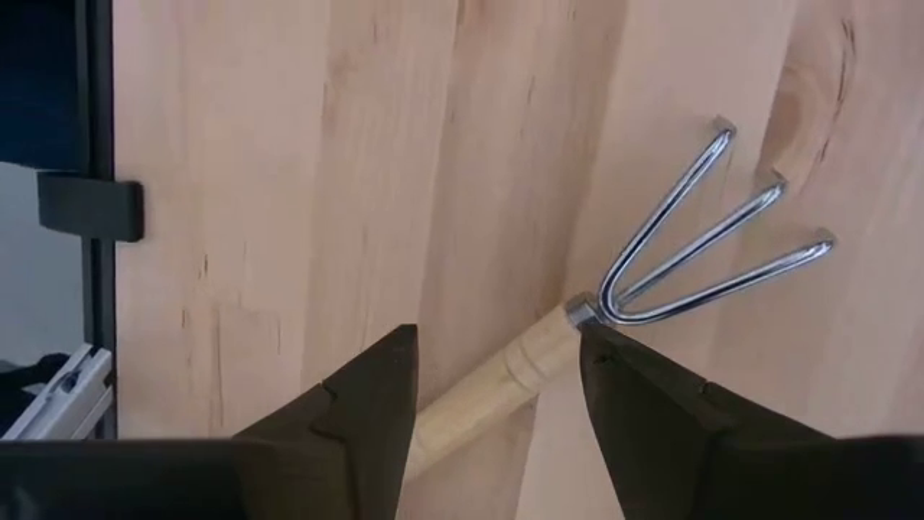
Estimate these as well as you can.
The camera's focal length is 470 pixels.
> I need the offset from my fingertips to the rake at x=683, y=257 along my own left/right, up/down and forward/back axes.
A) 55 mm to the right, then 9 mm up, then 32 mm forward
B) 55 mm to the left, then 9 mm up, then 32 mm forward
A)
